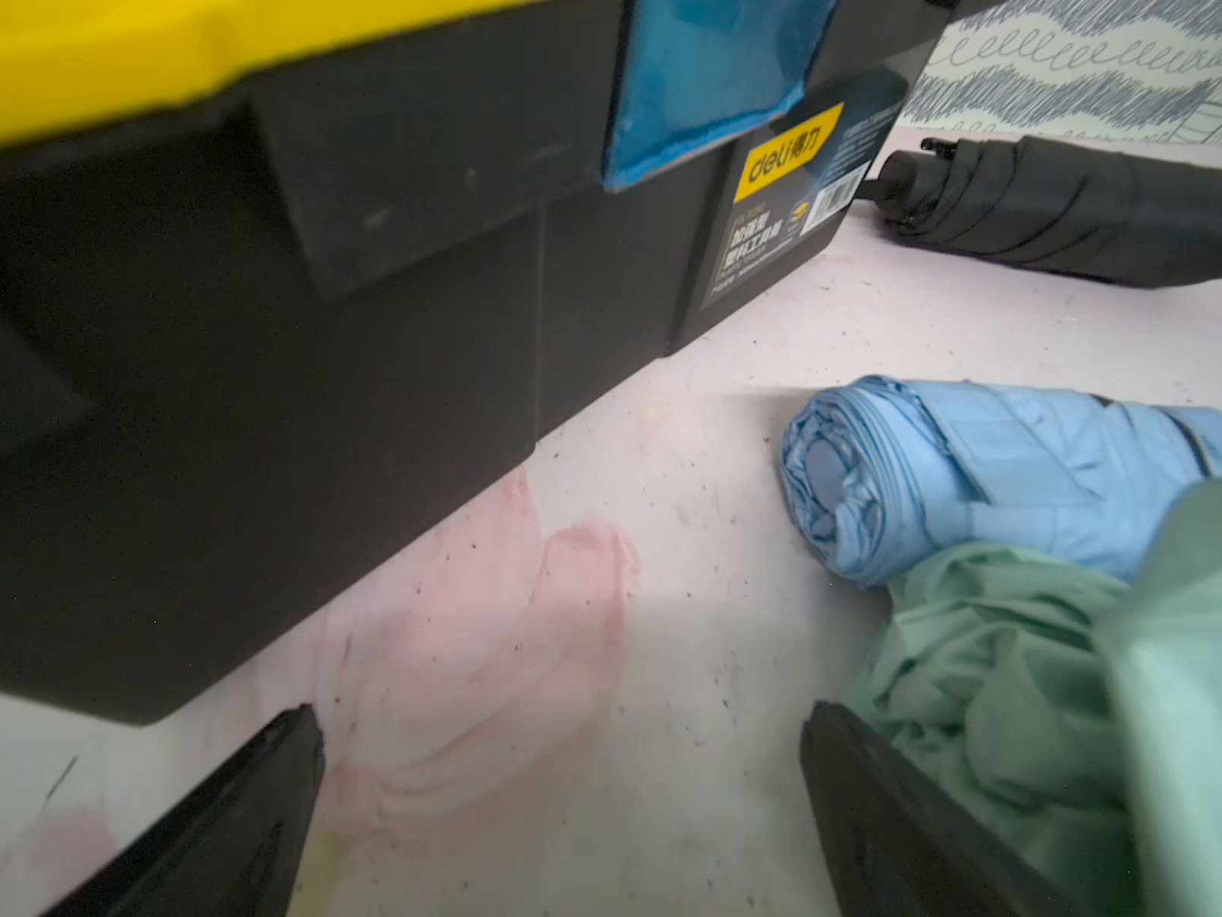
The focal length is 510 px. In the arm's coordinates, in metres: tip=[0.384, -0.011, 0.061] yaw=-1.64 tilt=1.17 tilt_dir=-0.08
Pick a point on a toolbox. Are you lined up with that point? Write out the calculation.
Toolbox: pixel (237, 358)
Going straight down, the gripper lands at: (558, 783)
Offset right in the image ≈ -0.047 m
Offset up in the image ≈ 0.033 m
Image right, in the arm's axes = (cos(yaw), sin(yaw)) = (cos(-1.64), sin(-1.64)) = (-0.069, -0.998)
Image up, in the arm's axes = (-sin(yaw), cos(yaw)) = (0.998, -0.069)
Move = offset right × image right + offset up × image up = -0.047 × (-0.069, -0.998) + 0.033 × (0.998, -0.069) = (0.036, 0.045) m
Goal = tip + move = (0.384, -0.011) + (0.036, 0.045) = (0.420, 0.034) m
Distance to move = √(0.036² + 0.045²) = 0.058 m
Lined up (within 0.02 m)? 0.058 ≥ 0.02, so no
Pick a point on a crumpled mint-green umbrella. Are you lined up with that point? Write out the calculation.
Crumpled mint-green umbrella: pixel (1014, 675)
Going straight down, the gripper lands at: (558, 783)
Offset right in the image ≈ 0.081 m
Offset up in the image ≈ 0.007 m
Image right, in the arm's axes = (cos(yaw), sin(yaw)) = (cos(-1.64), sin(-1.64)) = (-0.069, -0.998)
Image up, in the arm's axes = (-sin(yaw), cos(yaw)) = (0.998, -0.069)
Move = offset right × image right + offset up × image up = 0.081 × (-0.069, -0.998) + 0.007 × (0.998, -0.069) = (0.001, -0.081) m
Goal = tip + move = (0.384, -0.011) + (0.001, -0.081) = (0.385, -0.092) m
Distance to move = √(0.001² + (-0.081)²) = 0.081 m
Lined up (within 0.02 m)? 0.081 ≥ 0.02, so no
